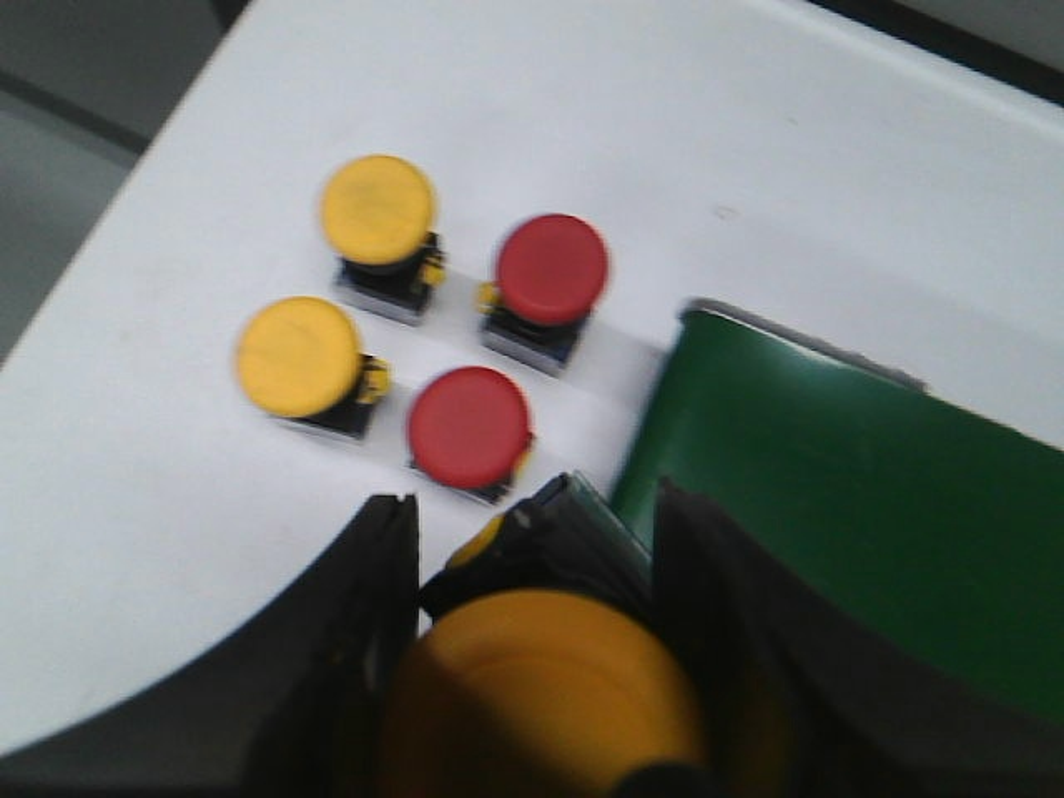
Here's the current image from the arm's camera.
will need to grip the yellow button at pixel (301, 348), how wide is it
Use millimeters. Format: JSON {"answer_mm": 36}
